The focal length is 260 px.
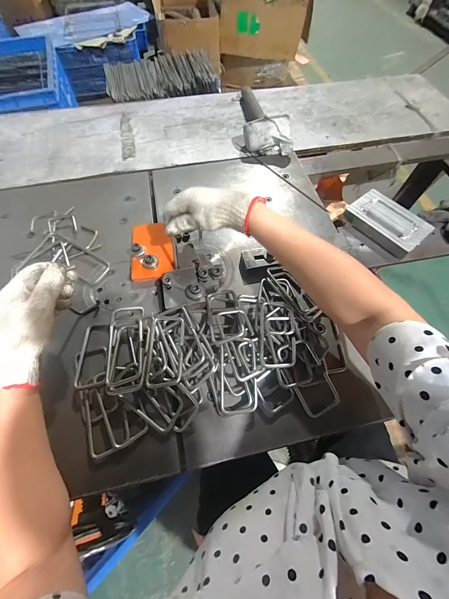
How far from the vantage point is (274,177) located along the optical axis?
0.588 metres

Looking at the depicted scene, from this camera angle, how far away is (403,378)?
0.249 meters

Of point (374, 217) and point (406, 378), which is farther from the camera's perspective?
point (374, 217)

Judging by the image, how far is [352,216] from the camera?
20.35 inches

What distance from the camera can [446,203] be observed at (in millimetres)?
550

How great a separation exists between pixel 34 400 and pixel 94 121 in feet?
2.370

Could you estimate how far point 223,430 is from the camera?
36.8 cm

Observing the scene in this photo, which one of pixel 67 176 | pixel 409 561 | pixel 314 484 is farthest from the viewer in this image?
pixel 67 176

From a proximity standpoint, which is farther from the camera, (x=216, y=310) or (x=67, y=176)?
(x=67, y=176)

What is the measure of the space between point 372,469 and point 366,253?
362mm

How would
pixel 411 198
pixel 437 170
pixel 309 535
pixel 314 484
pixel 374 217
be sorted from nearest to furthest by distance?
pixel 309 535, pixel 314 484, pixel 374 217, pixel 437 170, pixel 411 198

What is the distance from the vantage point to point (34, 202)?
21.39 inches

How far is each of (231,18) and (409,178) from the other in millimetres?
1947

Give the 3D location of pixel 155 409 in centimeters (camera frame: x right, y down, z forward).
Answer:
(-9.7, 15.5, 37.7)

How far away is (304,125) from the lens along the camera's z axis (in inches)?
27.76

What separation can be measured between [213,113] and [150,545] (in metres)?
1.441

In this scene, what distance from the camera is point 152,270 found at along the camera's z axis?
0.469 metres

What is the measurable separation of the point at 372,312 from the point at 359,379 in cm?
13.8

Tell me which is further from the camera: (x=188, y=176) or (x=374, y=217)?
(x=188, y=176)

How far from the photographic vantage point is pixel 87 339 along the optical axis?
0.419 m

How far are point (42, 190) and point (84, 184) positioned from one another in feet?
0.288

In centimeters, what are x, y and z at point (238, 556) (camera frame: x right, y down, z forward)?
(1.4, 25.6, 27.3)

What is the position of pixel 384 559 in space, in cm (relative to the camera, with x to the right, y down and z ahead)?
(11.8, 19.1, 20.1)
